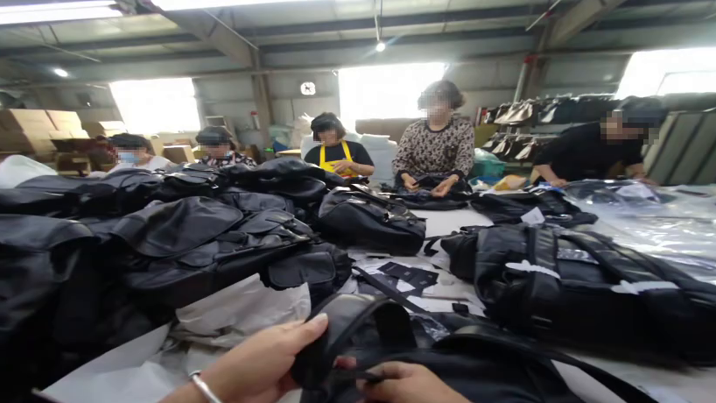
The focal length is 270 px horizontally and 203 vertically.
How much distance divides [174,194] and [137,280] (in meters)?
0.371

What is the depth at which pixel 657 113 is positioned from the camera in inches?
53.91

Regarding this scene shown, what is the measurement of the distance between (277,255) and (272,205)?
32.5 centimetres

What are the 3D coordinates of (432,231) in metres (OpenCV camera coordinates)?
(0.281, 0.156, 1.019)

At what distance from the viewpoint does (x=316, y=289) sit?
54.4 centimetres

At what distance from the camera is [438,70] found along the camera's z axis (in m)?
7.271

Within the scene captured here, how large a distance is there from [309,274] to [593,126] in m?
1.879

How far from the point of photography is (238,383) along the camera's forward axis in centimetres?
19.7

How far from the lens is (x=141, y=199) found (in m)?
0.754

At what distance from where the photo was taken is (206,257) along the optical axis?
0.560 m

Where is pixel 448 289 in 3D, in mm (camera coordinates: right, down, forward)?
(234, 304, 675)

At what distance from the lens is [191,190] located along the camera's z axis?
78.5cm

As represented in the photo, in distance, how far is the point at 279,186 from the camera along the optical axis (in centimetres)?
107.9

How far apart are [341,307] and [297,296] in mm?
223

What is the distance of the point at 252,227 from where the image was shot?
0.635 m

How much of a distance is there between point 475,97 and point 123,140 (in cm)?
894.7

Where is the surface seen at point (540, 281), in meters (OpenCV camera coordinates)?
(0.324, 0.192, 0.472)
